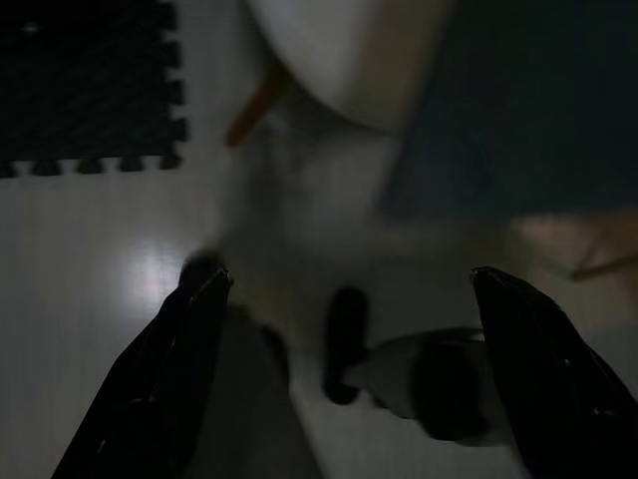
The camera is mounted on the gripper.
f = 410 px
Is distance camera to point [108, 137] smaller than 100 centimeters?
Yes.
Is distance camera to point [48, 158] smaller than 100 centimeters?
Yes.
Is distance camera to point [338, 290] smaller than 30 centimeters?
No.
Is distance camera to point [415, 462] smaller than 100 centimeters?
Yes.
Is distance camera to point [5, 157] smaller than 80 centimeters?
Yes.
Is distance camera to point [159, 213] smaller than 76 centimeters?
Yes.
